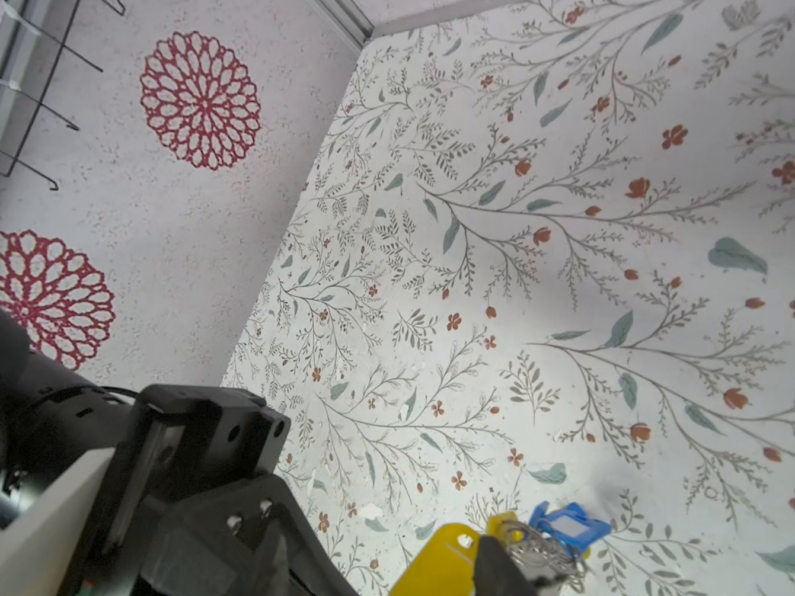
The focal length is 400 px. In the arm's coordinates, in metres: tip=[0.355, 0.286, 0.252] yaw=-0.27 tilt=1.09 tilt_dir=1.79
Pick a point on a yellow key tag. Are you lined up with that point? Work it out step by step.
Yellow key tag: at (430, 592)
Going straight down, the gripper lands at: (627, 537)
Error right in the image: about -0.022 m
Error up in the image: about -0.012 m
Image right, in the arm's axes = (cos(yaw), sin(yaw)) = (cos(-0.27), sin(-0.27)) = (0.964, -0.267)
Image up, in the arm's axes = (-sin(yaw), cos(yaw)) = (0.267, 0.964)
Move = error right * image right + error up * image up = -0.022 * (0.964, -0.267) + (-0.012) * (0.267, 0.964) = (-0.024, -0.006) m
New position = tip + move = (0.355, 0.286) + (-0.024, -0.006) = (0.331, 0.280) m
Distance to move = sqrt((-0.024)^2 + (-0.006)^2) = 0.025 m
Lined up (within 0.02 m)? 0.025 >= 0.02, so no
